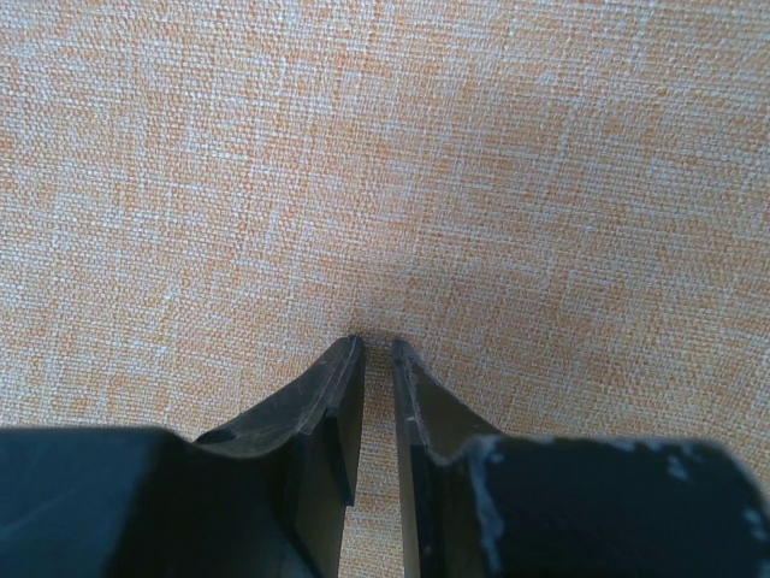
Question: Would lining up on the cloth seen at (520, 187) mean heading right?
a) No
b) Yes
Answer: b

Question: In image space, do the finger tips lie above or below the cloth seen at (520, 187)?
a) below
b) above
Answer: a

